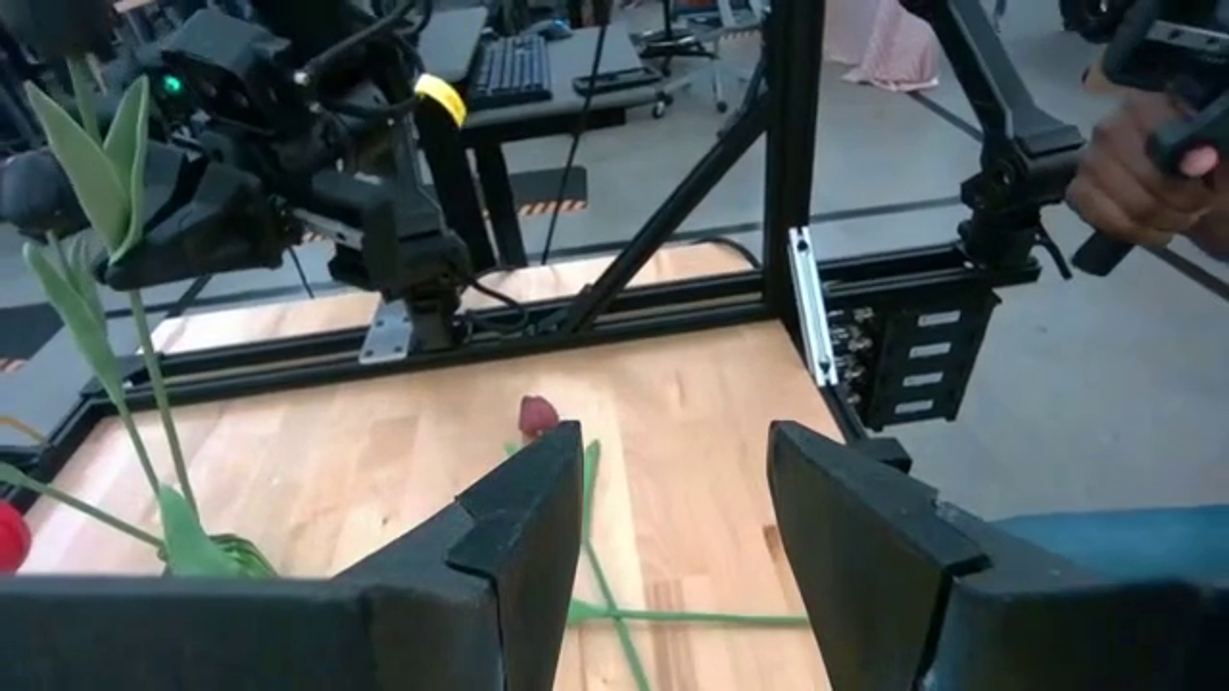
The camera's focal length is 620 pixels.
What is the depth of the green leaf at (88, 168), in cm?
26.0
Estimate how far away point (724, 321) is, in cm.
66.4
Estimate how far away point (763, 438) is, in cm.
53.6
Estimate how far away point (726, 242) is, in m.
0.797
